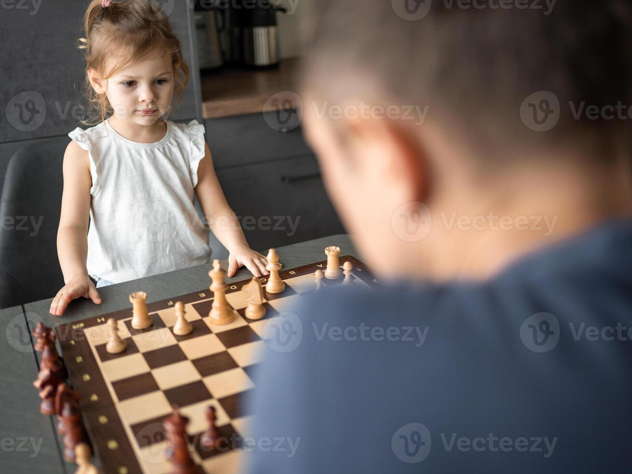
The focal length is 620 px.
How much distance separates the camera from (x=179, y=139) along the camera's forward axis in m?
1.82

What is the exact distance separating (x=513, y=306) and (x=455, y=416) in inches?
3.8

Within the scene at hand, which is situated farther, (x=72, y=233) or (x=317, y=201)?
(x=317, y=201)

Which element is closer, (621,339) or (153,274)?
(621,339)

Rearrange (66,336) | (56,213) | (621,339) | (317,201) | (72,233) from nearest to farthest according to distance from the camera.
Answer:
(621,339)
(66,336)
(72,233)
(56,213)
(317,201)

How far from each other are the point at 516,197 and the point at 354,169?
0.14 meters

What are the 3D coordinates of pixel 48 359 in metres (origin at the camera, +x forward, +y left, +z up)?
(0.95, 0.41, -0.19)

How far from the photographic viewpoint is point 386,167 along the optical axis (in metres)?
0.53

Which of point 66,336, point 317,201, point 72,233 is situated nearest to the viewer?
point 66,336

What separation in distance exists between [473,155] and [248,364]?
2.04 ft

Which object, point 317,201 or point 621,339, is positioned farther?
point 317,201

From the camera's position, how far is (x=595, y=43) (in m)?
0.48

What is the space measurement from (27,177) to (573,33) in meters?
1.64

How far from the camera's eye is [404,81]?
488 mm

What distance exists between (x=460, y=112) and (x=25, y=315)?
102 centimetres

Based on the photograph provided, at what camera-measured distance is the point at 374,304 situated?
0.52m

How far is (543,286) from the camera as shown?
49 centimetres

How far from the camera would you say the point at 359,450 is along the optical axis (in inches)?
20.1

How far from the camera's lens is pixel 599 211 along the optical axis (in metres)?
0.51

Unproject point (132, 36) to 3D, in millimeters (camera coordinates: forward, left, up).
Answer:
(1589, 470, 514)

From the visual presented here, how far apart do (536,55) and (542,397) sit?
10.3 inches

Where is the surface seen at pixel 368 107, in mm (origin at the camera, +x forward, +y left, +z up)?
(512, -44, 107)

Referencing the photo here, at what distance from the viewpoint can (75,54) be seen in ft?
6.92
